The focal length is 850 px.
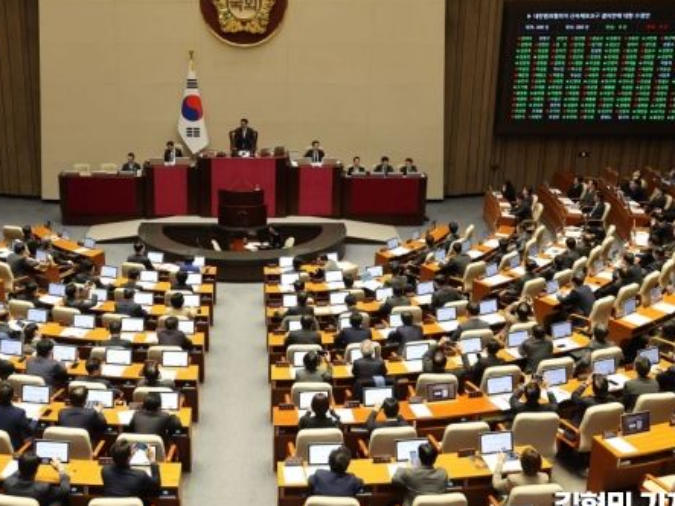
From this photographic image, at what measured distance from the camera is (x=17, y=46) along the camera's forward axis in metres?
20.1

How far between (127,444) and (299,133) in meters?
14.7

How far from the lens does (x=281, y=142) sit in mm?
21032

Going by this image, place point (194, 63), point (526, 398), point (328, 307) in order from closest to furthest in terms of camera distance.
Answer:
1. point (526, 398)
2. point (328, 307)
3. point (194, 63)

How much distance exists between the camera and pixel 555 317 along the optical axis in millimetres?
12472

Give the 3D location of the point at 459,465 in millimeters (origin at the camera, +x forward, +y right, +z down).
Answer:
(7738, 1079, 1898)

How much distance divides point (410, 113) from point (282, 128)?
10.3ft

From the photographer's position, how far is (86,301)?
12.2 metres

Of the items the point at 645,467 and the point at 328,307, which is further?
the point at 328,307

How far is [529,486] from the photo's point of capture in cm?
681

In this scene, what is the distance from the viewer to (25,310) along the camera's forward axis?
38.3 feet

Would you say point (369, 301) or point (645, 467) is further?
point (369, 301)

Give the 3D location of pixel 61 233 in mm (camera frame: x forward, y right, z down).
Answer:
(16144, -5353, -371)

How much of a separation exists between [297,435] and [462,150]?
15143 mm

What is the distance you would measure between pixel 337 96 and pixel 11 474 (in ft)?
49.6

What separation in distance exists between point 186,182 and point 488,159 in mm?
7885

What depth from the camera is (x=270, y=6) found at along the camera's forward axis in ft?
66.0

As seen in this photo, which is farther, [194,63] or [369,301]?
[194,63]

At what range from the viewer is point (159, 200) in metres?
19.1

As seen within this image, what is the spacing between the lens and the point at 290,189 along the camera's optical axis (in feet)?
63.5

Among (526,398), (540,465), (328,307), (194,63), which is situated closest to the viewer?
(540,465)

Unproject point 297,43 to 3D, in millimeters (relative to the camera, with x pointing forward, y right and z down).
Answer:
(20452, -960, -5026)

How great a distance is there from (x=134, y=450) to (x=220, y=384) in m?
3.64
